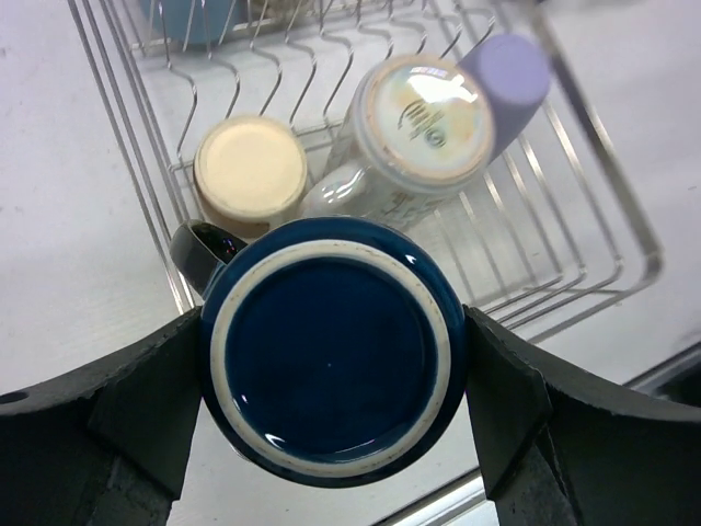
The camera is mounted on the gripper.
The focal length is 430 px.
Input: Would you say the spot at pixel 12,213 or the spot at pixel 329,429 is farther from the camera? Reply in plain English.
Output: Between the spot at pixel 12,213 and the spot at pixel 329,429, the greater distance from the camera belongs to the spot at pixel 12,213.
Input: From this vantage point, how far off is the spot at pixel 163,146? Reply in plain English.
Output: The camera is separated from the spot at pixel 163,146 by 35 cm.
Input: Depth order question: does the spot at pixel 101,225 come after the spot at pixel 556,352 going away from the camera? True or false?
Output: False
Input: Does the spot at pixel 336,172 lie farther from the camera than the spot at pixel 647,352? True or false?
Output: False
